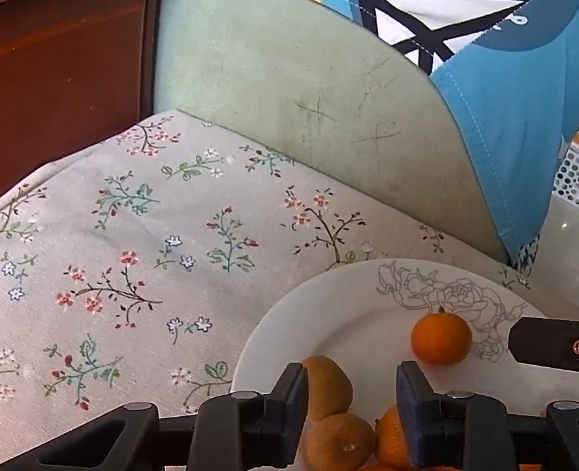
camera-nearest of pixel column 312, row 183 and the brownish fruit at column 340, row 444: brownish fruit at column 340, row 444
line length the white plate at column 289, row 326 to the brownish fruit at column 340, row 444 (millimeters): 73
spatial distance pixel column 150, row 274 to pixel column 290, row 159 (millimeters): 140
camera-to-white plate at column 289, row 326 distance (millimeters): 242
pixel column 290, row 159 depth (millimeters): 357
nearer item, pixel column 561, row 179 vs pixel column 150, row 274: pixel column 150, row 274
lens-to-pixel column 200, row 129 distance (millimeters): 373
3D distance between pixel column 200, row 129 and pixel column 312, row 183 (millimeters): 105
